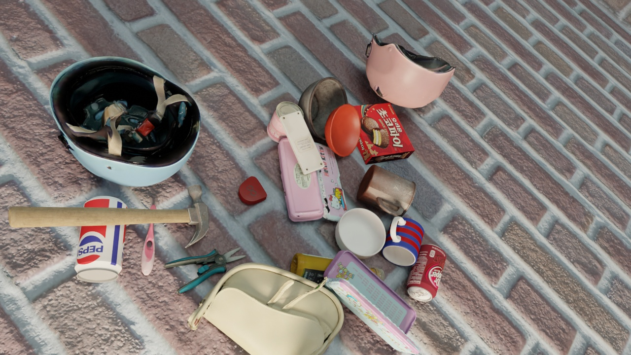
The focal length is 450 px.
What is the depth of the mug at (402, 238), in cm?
96.2
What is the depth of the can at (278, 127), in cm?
102.8
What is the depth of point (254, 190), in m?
0.928
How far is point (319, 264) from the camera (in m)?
0.868
